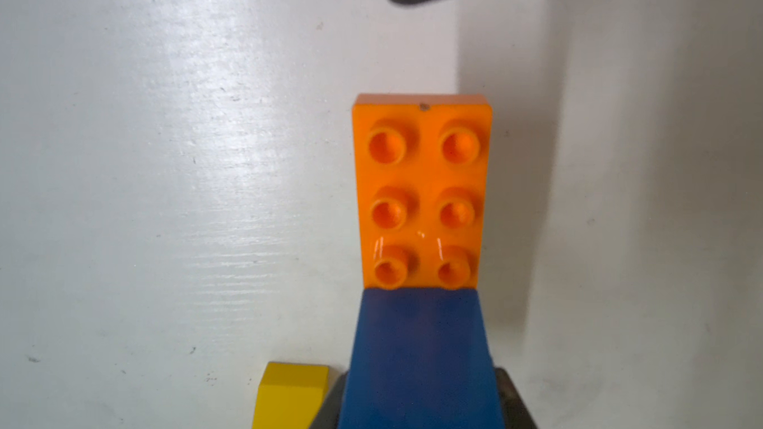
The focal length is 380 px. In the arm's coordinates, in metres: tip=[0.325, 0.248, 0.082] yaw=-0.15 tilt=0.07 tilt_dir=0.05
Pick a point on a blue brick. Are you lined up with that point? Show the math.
Blue brick: at (419, 376)
Spot straight below the gripper: (413, 397)
Error right in the picture: about 0.000 m
Error up in the picture: about 0.018 m
Picture right, in the arm's axes = (cos(yaw), sin(yaw)) = (cos(-0.15), sin(-0.15)) = (0.989, -0.149)
Picture up, in the arm's axes = (-sin(yaw), cos(yaw)) = (0.149, 0.989)
Move = error right * picture right + error up * picture up = 0.000 * (0.989, -0.149) + 0.018 * (0.149, 0.989) = (0.003, 0.018) m
Goal = tip + move = (0.325, 0.248) + (0.003, 0.018) = (0.328, 0.266) m
Length of the move = sqrt(0.003^2 + 0.018^2) = 0.018 m
Lined up (within 0.02 m)? 0.018 < 0.02, so yes
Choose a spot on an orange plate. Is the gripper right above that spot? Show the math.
Orange plate: at (423, 182)
Spot straight below the gripper: (413, 397)
Error right in the picture: about 0.003 m
Error up in the picture: about 0.047 m
Picture right, in the arm's axes = (cos(yaw), sin(yaw)) = (cos(-0.15), sin(-0.15)) = (0.989, -0.149)
Picture up, in the arm's axes = (-sin(yaw), cos(yaw)) = (0.149, 0.989)
Move = error right * picture right + error up * picture up = 0.003 * (0.989, -0.149) + 0.047 * (0.149, 0.989) = (0.010, 0.046) m
Goal = tip + move = (0.325, 0.248) + (0.010, 0.046) = (0.335, 0.294) m
Length of the move = sqrt(0.010^2 + 0.046^2) = 0.047 m
Lined up (within 0.02 m)? 0.047 >= 0.02, so no
